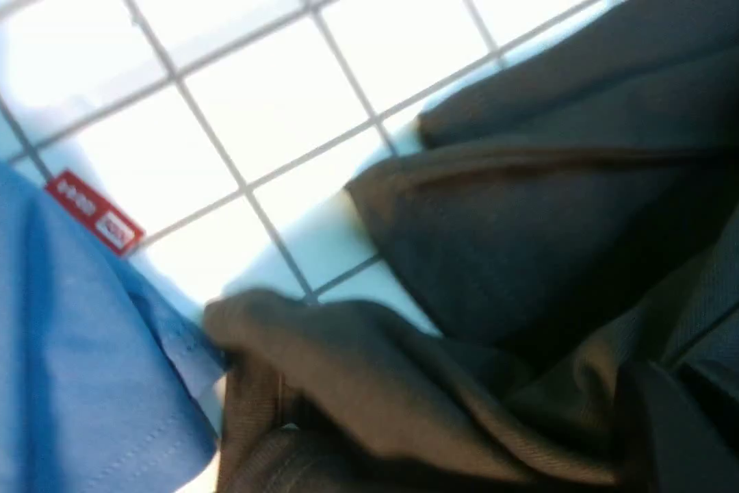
Query: How long is the small red tag, as best you can tell? (Unit: cm) Number only.
Result: 3.0
Query: distance from camera to the small red tag? (Unit: cm) Number only.
Result: 18.1
